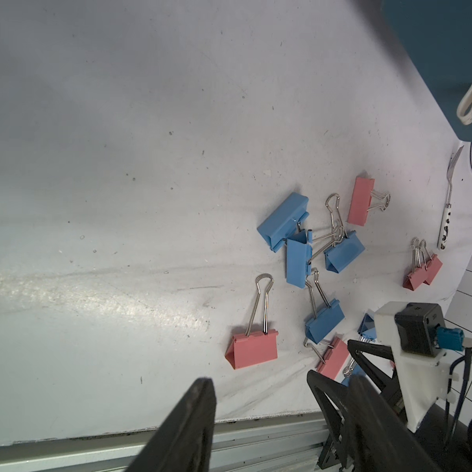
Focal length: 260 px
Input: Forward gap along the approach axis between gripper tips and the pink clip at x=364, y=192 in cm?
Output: 22.9cm
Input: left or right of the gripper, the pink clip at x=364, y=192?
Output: right
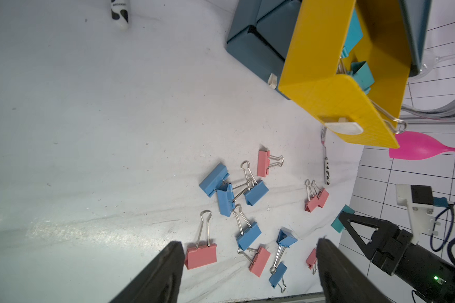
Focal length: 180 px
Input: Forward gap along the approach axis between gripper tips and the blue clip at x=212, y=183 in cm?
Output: 17.5cm
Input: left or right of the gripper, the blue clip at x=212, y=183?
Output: left
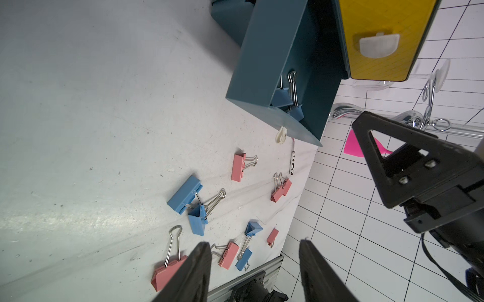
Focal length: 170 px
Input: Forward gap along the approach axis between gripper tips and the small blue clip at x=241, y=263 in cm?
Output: 22.1cm
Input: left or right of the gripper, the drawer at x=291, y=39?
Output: right
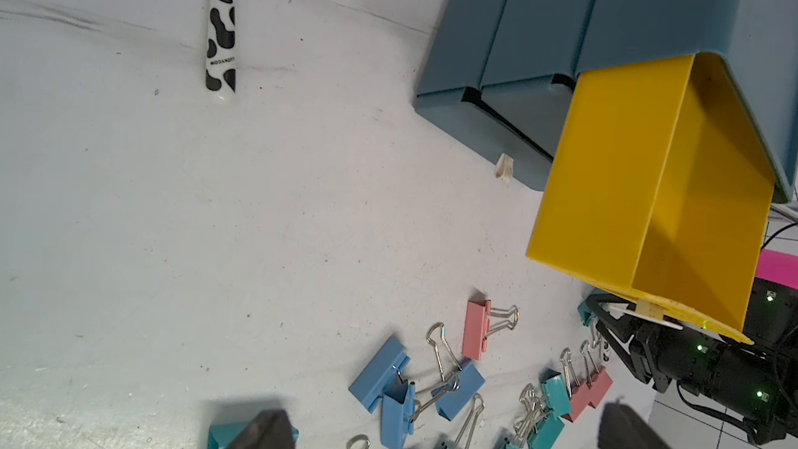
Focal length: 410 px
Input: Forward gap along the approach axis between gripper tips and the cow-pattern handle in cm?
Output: 19.4cm
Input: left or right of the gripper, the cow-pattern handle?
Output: left
